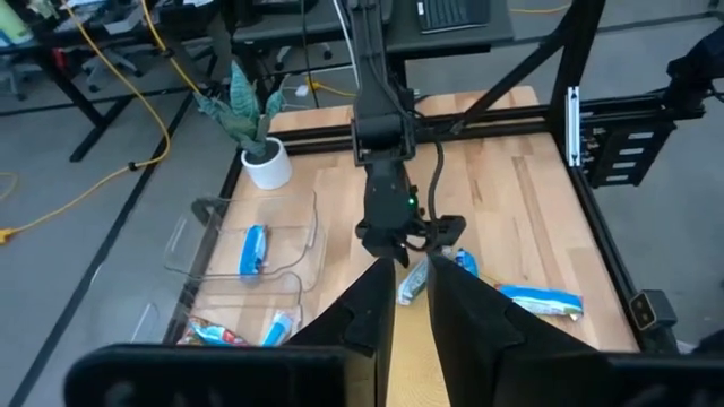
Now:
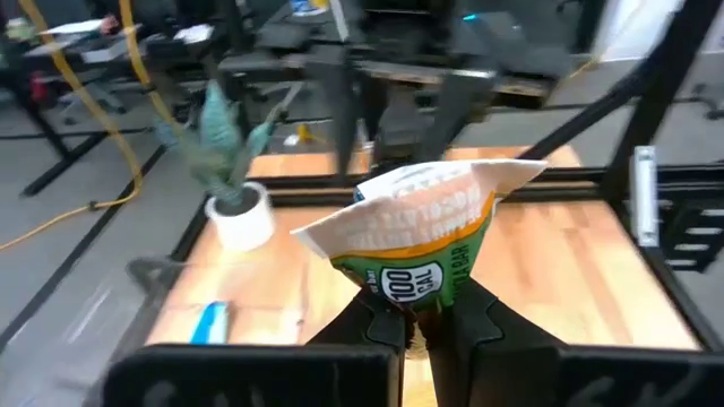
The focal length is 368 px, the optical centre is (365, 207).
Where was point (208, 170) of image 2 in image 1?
[239, 131]
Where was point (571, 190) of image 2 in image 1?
[523, 125]
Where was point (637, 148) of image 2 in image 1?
[569, 88]
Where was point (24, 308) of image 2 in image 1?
[96, 254]
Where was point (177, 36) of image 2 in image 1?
[185, 1]
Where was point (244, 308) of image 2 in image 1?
[276, 228]
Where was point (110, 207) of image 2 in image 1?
[147, 166]
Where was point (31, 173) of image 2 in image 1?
[72, 140]
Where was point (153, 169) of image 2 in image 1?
[177, 129]
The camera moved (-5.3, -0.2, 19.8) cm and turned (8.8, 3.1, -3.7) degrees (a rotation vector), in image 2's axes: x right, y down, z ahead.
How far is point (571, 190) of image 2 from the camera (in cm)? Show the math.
In image 1: (523, 125)
Lens distortion: small
With the camera's turn undone = (523, 125) rotated by (-8.8, -3.1, 3.7) degrees = (500, 193)
Disparity in x = 500 - 571 = -71 px
Pixels from centre = 500 - 365 = 135 px
Depth = (focal length * move right - pixels from centre * move ahead) / disparity = (368 * (-5.3) - 135 * 19.8) / (-71) = (-1950.4 - 2673) / (-71) = -4623.4 / (-71) = 65.1 cm
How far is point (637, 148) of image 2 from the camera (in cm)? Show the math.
In image 1: (569, 88)
Lens distortion: small
With the camera's turn undone = (569, 88) rotated by (-8.8, -3.1, 3.7) degrees = (542, 162)
Disparity in x = 542 - 637 = -95 px
Pixels from centre = 542 - 365 = 177 px
Depth = (focal length * move right - pixels from centre * move ahead) / disparity = (368 * (-5.3) - 177 * 19.8) / (-95) = (-1950.4 - 3504.6) / (-95) = -5455 / (-95) = 57.4 cm
